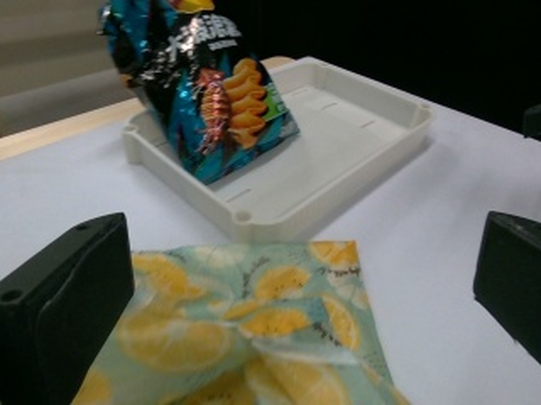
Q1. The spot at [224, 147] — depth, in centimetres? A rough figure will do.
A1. Roughly 34 cm from the viewpoint.

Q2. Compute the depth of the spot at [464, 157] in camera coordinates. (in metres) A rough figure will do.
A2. 0.45 m from the camera.

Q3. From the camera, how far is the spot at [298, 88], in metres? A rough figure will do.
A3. Approximately 0.54 m.

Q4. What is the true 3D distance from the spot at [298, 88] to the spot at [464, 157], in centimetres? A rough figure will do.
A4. approx 24 cm

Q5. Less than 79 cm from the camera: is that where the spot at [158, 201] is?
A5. yes

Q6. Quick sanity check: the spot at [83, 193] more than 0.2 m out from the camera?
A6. yes

